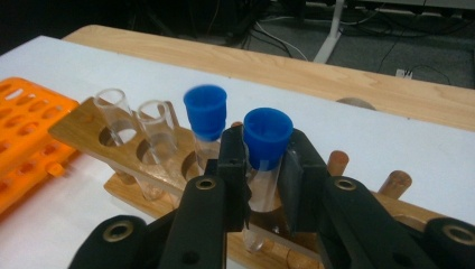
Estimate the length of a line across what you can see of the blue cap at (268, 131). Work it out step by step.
Physical span ≈ 2.0 cm
Edges: (268, 108), (268, 169)
Span in the image = 169 - 108 = 61 px
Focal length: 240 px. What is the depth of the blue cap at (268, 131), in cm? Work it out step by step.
Distance from the camera = focal length × physical span / span in the image = 240 × 2.0 / 61 = 7.9 cm
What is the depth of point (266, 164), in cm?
7.9
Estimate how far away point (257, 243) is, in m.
0.15
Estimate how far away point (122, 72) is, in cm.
34.3
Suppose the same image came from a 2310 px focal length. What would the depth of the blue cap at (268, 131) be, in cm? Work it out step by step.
Distance from the camera = focal length × physical span / span in the image = 2310 × 2.0 / 61 = 75.7 cm
